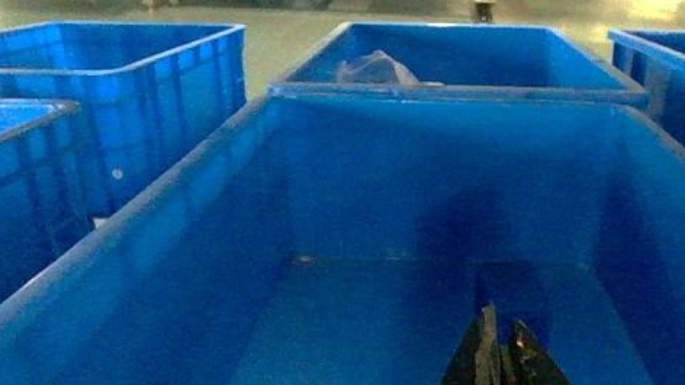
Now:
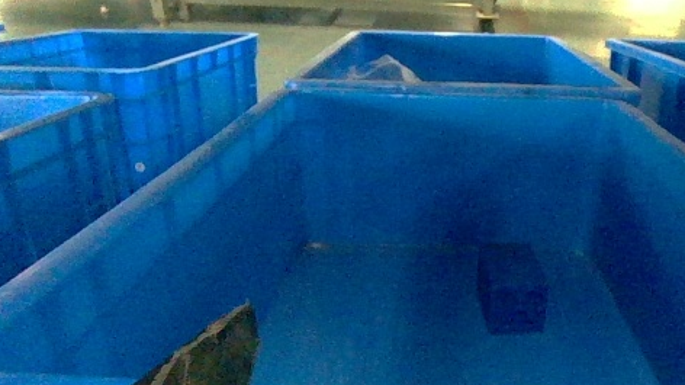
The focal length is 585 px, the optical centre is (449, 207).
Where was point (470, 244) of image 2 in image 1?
[468, 258]
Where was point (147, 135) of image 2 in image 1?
[124, 140]
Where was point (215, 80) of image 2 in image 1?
[199, 77]
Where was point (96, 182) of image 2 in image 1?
[64, 198]
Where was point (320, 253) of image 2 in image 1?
[308, 268]
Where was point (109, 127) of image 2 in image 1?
[78, 136]
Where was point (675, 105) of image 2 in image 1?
[683, 106]
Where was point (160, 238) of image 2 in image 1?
[116, 288]
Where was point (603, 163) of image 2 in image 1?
[609, 173]
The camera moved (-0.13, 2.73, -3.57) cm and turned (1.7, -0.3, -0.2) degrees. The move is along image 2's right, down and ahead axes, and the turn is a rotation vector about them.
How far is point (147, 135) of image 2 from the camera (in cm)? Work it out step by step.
In image 1: (124, 140)
Lens distortion: small
Corrected for the turn = (124, 140) rotated by (-1.7, 0.3, 0.2) degrees = (129, 157)
Disparity in y = 157 − 135 = 22 px
Pixels from centre = 157 − 207 = -50 px
Depth = (focal length × move down − pixels from centre × move ahead) / disparity = (585 × 2.73 − (-50) × (-3.57)) / 22 = (1597.05 − 178.5) / 22 = 1418.55 / 22 = 64.5 cm
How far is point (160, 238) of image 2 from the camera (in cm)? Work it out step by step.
In image 1: (116, 288)
Lens distortion: small
Corrected for the turn = (116, 288) rotated by (-1.7, 0.3, 0.2) degrees = (118, 304)
Disparity in y = 304 − 238 = 66 px
Pixels from centre = 304 − 207 = 97 px
Depth = (focal length × move down − pixels from centre × move ahead) / disparity = (585 × 2.73 − 97 × (-3.57)) / 66 = (1597.05 − (-346.29)) / 66 = 1943.34 / 66 = 29.4 cm
